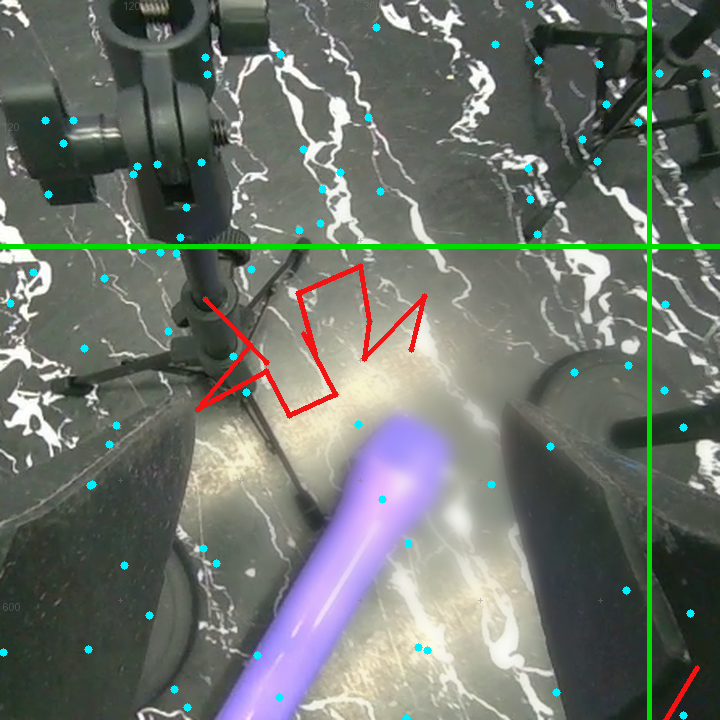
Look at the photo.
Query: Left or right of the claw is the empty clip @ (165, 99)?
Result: left
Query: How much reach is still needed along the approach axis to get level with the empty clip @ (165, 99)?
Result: 2.3cm
